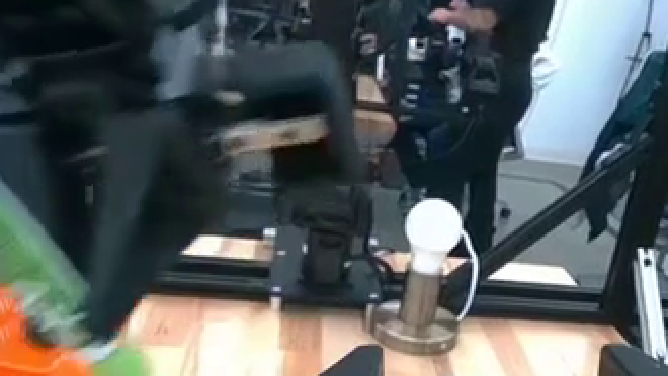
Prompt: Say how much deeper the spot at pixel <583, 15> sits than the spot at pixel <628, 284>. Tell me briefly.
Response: 354.5 centimetres behind.

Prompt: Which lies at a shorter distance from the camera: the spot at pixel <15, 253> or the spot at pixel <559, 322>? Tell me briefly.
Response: Closer: the spot at pixel <15, 253>

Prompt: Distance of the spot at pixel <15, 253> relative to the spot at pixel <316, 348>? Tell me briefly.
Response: Around 47.6 centimetres, point to point.

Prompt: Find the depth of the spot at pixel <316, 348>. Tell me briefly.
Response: Close to 65.3 centimetres.

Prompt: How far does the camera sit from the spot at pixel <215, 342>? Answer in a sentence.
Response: The spot at pixel <215, 342> sits about 64.8 centimetres away.

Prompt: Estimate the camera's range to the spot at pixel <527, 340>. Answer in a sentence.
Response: It's about 70.4 centimetres away.

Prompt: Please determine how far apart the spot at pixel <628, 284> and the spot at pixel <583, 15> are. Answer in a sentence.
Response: I'd say 398.2 centimetres.

